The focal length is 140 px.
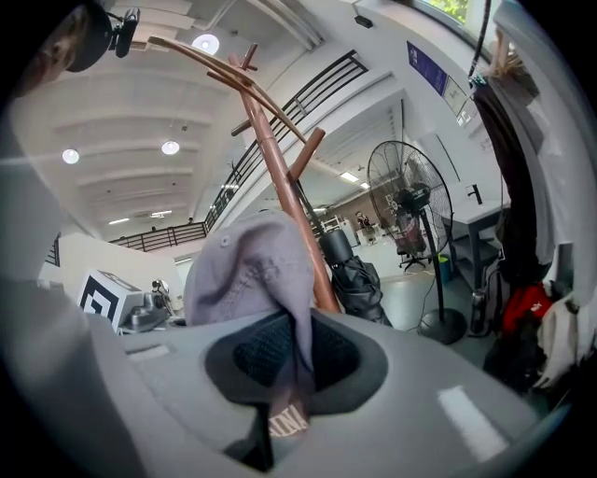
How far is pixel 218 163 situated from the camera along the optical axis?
4.213 metres

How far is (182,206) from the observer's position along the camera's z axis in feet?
20.854

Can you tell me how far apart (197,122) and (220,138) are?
97.6 cm

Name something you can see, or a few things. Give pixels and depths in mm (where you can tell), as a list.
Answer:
- cap (246, 270)
- standing fan (410, 201): 730 mm

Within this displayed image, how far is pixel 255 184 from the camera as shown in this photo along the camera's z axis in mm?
2999

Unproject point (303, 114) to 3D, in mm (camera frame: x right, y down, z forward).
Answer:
(79, -2246, 2050)

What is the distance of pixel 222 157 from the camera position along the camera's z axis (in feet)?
13.132

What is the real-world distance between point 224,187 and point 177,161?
2.565 meters

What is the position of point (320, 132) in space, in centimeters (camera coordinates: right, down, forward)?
(2.9, -14.7, 16.5)

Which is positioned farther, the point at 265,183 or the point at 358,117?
the point at 265,183

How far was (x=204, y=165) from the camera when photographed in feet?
14.889

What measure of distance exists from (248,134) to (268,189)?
5.785 feet

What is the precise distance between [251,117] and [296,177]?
0.171m

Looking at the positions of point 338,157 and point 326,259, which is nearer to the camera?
point 326,259

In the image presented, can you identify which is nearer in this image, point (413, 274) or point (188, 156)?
point (413, 274)

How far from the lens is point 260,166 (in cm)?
267.1

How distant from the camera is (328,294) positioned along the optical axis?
198 mm

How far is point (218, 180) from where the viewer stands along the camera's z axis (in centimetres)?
467.6
